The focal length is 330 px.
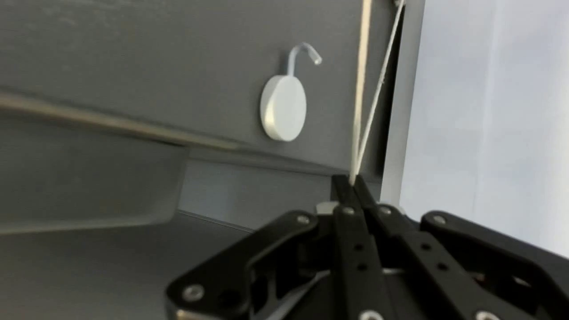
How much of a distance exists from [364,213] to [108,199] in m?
0.094

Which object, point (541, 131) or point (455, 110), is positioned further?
point (455, 110)

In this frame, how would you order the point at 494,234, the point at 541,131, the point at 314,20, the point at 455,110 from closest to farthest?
1. the point at 494,234
2. the point at 314,20
3. the point at 541,131
4. the point at 455,110

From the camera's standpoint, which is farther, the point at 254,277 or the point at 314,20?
the point at 314,20

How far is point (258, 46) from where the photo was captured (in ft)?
0.503

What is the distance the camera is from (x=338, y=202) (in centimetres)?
14.2

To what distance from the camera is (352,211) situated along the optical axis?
0.126 metres

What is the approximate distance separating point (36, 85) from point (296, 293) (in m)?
0.100

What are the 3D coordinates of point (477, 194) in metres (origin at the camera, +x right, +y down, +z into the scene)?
(0.156, 0.028, 0.268)

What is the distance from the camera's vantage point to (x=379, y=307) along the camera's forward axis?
0.072m

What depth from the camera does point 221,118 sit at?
0.138m

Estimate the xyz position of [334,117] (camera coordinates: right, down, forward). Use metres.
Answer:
(0.034, -0.032, 0.236)

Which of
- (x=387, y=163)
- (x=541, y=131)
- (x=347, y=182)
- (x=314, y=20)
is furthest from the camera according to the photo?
(x=387, y=163)

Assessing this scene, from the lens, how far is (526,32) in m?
0.262

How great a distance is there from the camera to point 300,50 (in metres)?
0.181

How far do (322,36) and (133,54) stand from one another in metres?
0.133

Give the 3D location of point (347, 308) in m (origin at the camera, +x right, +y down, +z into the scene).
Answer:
(0.013, 0.032, 0.072)

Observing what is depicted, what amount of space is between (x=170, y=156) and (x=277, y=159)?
0.071 m

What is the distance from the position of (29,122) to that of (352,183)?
0.400 feet

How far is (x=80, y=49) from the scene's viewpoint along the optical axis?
90 mm

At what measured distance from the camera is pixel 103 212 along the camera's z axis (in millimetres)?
111

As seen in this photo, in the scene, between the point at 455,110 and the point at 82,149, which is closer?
the point at 82,149
